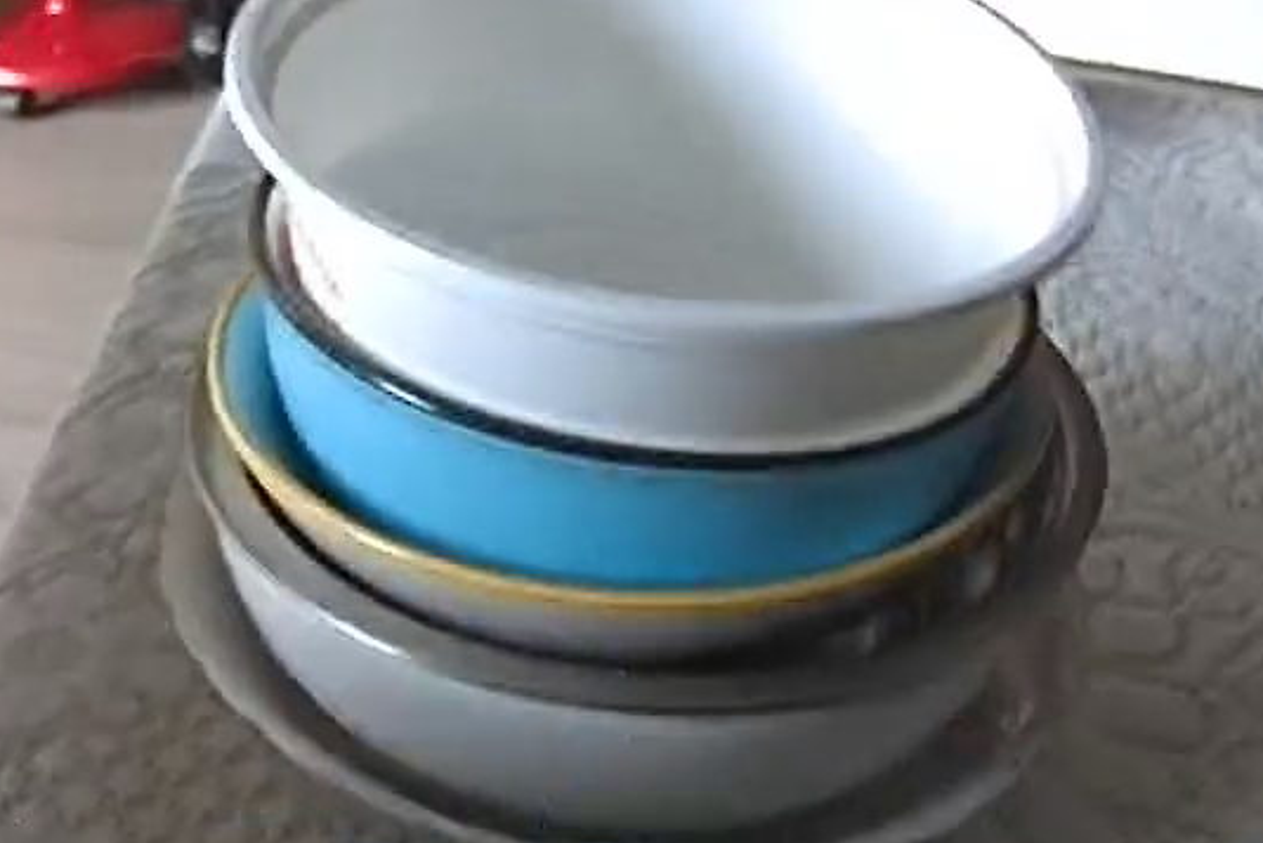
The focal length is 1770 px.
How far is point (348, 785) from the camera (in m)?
0.300
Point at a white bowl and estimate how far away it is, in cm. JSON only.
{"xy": [631, 175], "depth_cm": 36.6}
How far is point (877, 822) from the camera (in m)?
0.307
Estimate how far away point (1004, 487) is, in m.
0.297
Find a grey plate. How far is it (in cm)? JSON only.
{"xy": [945, 782], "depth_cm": 31.5}
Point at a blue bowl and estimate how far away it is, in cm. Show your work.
Position in the image: (487, 494)
Edge pixels: (283, 422), (966, 495)
Span in the image = √((966 - 283)² + (495 - 422)²) = 687 px
Real span ≈ 11.5 cm
Depth = focal length × real span / span in the image = 1770 × 11.5 / 687 = 29.6 cm
